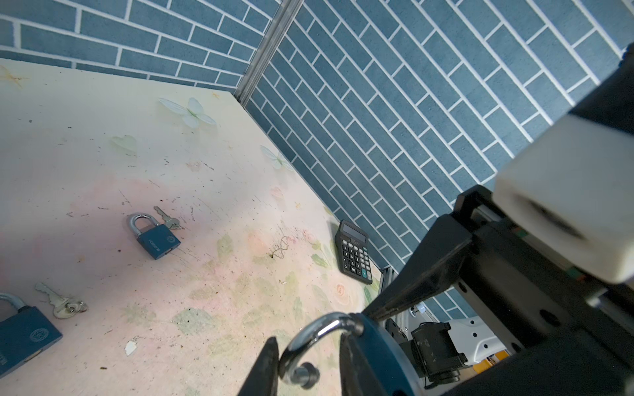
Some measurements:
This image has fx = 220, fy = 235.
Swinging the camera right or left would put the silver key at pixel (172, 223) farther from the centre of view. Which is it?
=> right
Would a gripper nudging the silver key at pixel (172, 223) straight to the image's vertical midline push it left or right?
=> right
